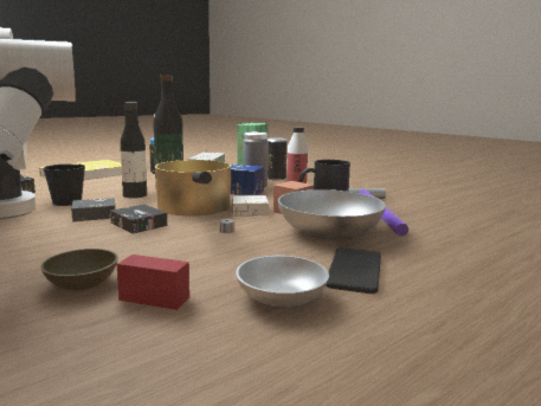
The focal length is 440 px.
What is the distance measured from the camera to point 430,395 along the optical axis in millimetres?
395

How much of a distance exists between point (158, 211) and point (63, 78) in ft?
1.04

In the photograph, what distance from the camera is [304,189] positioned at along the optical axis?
3.061ft

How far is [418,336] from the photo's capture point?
0.49 metres

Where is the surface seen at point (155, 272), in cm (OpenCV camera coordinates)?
(-13.9, 8.4, 52.7)

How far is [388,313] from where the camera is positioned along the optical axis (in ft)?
1.76

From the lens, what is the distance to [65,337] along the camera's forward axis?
468mm

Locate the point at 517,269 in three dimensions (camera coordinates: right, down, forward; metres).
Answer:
(0.377, 0.101, 0.679)

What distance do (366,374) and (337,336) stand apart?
0.218 ft

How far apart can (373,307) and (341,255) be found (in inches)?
6.12

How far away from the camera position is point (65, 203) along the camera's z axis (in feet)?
3.22

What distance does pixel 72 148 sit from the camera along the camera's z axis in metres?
1.93

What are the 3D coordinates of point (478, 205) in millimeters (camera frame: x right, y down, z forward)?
(499, 5, 1058)

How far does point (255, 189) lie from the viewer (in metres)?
1.10

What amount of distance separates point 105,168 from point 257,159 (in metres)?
0.48

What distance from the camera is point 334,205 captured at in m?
0.91
